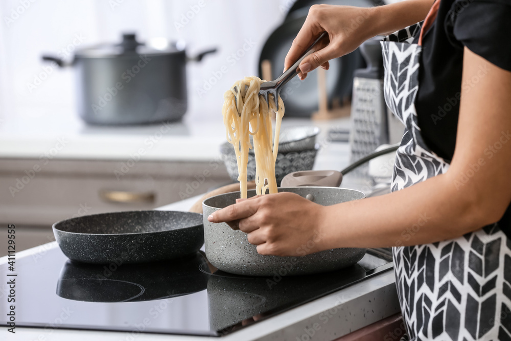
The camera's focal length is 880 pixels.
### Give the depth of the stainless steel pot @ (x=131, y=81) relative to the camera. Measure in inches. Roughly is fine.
80 in

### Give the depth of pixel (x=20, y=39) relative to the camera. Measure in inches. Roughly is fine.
97 in

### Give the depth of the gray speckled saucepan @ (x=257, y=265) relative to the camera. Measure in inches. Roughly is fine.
40 in

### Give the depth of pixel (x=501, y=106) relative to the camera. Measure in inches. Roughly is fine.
33 in

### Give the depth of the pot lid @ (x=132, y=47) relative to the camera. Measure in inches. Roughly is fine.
81 in

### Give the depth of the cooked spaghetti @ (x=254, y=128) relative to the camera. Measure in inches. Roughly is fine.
44 in

